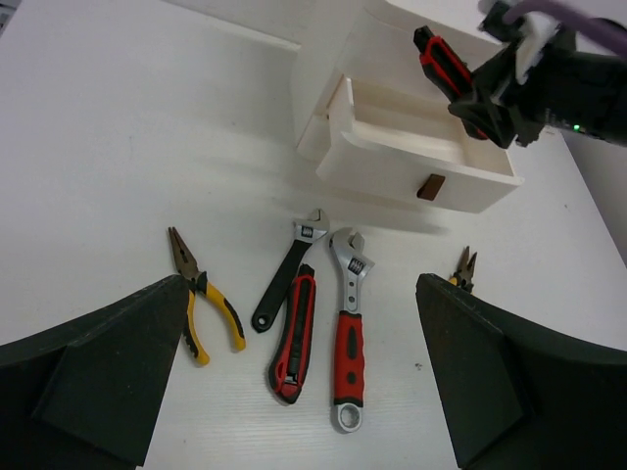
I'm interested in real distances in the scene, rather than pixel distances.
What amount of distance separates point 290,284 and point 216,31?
465 mm

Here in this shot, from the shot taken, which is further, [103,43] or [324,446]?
[103,43]

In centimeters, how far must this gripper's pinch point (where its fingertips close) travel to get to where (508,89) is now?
24.5

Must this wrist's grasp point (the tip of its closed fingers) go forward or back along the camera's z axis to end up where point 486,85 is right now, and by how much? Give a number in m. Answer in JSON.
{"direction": "forward", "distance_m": 0.147}

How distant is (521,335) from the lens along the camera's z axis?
8.3 cm

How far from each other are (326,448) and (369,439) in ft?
0.168

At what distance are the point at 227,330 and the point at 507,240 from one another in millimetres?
494

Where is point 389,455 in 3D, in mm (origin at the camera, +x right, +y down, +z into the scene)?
(79, 233, 410)

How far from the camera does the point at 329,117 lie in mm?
490

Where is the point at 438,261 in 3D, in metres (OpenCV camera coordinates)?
(0.182, 0.032, 0.570)

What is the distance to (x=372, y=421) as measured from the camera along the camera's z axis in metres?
0.422

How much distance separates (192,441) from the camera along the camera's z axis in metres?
0.353

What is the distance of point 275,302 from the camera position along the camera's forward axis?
44.0 centimetres

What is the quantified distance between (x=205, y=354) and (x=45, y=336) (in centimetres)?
31.3

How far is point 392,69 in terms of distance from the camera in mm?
456

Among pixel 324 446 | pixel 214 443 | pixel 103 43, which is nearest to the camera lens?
pixel 214 443

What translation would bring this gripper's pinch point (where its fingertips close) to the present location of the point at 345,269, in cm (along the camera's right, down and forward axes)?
(4.3, 2.2, 34.5)

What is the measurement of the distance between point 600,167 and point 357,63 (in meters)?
0.718

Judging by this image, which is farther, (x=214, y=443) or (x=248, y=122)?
(x=248, y=122)

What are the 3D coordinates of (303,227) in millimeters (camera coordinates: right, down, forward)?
(-17, -17, 503)

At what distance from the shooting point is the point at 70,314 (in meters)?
0.367

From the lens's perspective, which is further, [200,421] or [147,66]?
[147,66]

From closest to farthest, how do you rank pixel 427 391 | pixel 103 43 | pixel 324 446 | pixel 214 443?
pixel 214 443, pixel 324 446, pixel 427 391, pixel 103 43

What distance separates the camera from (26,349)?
3.13 inches

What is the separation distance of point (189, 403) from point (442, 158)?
1.518ft

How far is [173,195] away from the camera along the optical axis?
468 mm

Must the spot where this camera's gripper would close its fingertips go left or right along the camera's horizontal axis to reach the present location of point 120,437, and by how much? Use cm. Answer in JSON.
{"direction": "left", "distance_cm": 4.6}
